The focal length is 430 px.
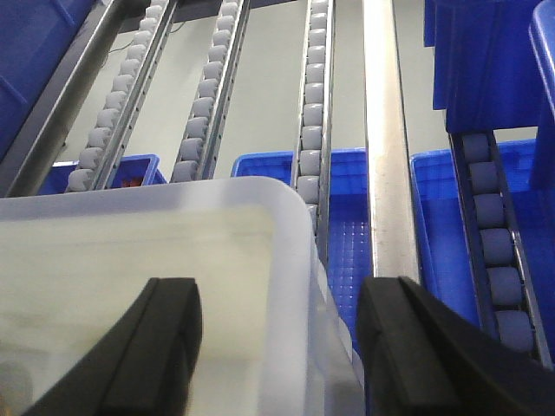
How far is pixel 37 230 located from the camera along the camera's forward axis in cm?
20.8

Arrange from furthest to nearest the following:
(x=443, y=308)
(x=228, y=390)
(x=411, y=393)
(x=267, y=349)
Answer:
(x=228, y=390) > (x=267, y=349) > (x=443, y=308) > (x=411, y=393)

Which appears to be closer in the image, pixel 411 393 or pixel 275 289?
pixel 411 393

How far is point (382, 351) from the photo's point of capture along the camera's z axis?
0.09m

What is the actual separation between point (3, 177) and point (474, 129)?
0.56 m

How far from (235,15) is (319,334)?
596mm

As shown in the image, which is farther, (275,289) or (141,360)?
(275,289)

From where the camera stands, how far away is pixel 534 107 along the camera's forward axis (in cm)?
42.2

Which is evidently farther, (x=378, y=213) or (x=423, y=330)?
(x=378, y=213)

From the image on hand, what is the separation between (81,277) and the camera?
249 millimetres

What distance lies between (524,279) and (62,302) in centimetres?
35.8

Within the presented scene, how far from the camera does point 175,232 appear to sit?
19.8 centimetres

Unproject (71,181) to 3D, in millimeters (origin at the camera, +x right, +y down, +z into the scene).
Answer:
(-248, -15, 521)

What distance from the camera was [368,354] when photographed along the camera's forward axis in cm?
10.0

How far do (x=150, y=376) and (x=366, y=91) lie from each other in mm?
434

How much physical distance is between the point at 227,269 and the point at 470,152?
0.34 m

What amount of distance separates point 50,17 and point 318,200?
0.54 metres

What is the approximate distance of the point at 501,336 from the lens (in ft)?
1.12

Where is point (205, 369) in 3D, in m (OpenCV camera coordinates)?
(-0.059, 0.147, 0.358)

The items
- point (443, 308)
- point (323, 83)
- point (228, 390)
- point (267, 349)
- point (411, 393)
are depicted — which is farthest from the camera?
point (323, 83)

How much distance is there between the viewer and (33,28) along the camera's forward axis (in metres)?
0.63

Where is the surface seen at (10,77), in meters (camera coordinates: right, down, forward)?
(-0.365, -0.161, 0.592)

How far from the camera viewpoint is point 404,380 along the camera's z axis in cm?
7.6
